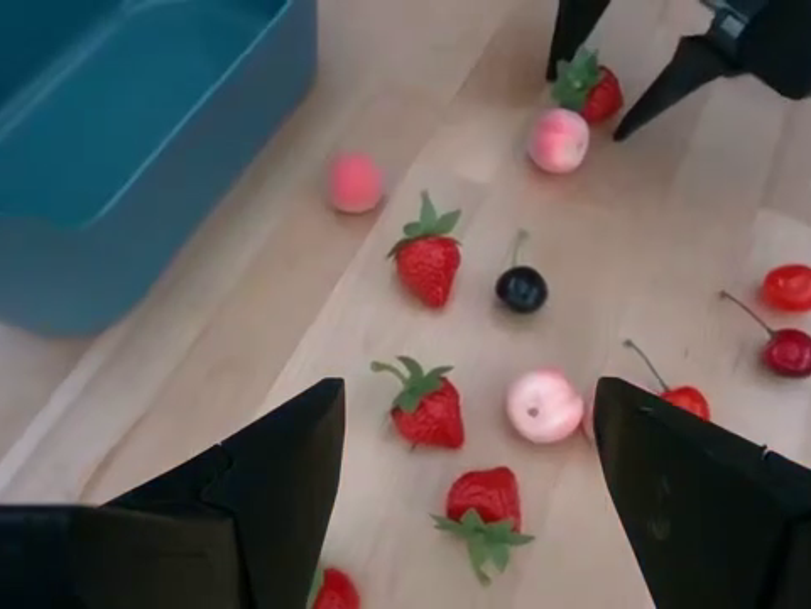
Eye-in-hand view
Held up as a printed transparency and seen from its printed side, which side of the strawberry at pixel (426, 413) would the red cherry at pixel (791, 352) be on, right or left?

Right.

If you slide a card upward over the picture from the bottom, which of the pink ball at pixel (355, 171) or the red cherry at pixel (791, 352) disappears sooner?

The red cherry.

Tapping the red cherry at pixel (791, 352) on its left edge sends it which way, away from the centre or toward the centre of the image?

Away from the centre.

